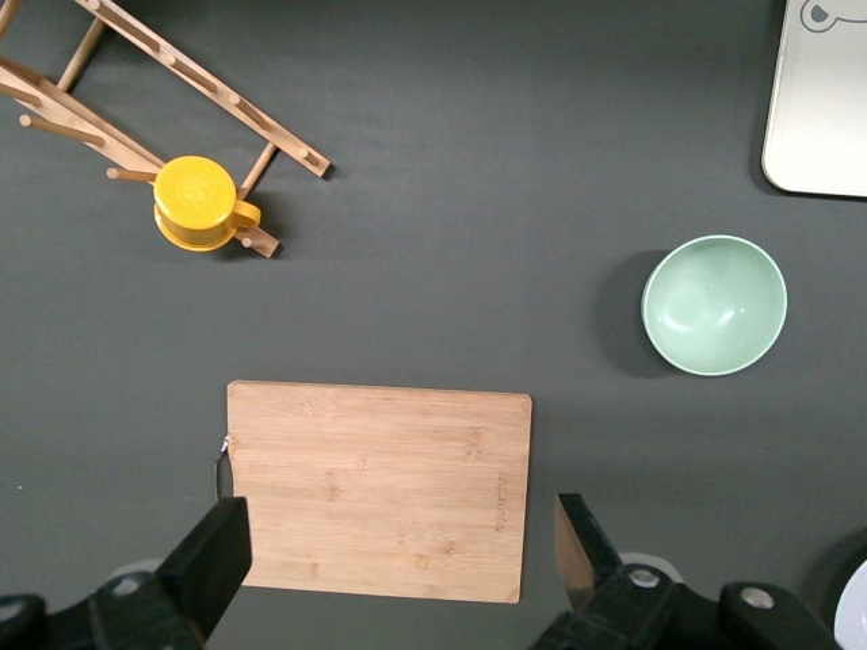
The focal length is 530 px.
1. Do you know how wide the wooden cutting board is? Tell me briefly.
Probably around 327 mm.
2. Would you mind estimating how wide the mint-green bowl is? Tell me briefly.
About 135 mm across.
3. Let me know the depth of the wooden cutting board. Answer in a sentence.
That's 580 mm.
